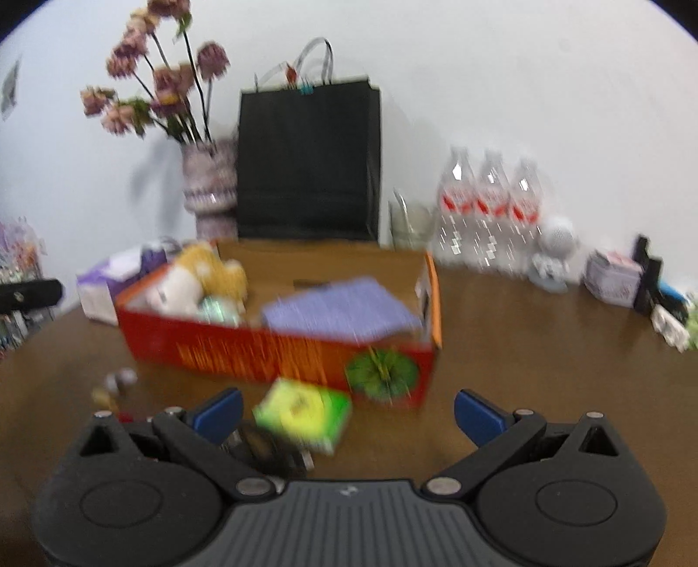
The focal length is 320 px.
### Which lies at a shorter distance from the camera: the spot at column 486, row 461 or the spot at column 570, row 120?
the spot at column 486, row 461

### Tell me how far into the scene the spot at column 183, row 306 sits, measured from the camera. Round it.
about 0.34 m

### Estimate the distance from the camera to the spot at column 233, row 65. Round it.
about 0.52 m

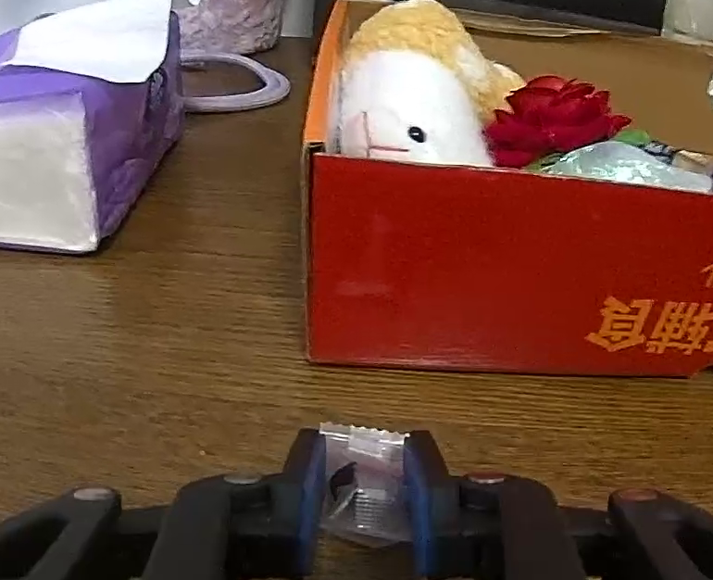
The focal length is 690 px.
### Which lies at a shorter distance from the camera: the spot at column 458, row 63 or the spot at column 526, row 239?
the spot at column 526, row 239

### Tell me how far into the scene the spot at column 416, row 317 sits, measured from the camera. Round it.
about 0.20 m

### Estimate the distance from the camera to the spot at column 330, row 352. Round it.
about 0.21 m

